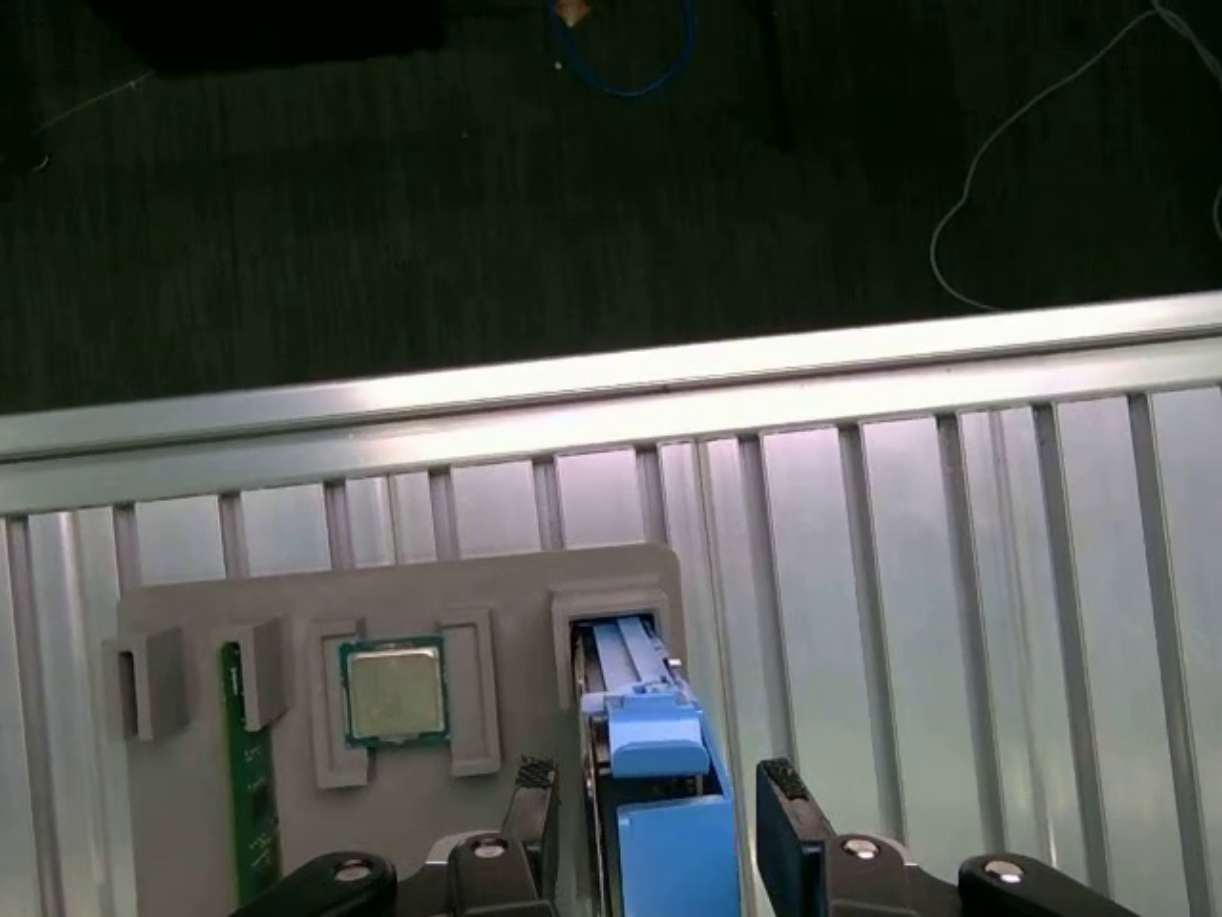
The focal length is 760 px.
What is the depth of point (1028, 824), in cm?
29.2
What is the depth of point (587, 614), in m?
0.246
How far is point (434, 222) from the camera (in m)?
1.099
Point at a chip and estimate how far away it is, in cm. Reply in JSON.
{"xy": [394, 694], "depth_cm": 26.4}
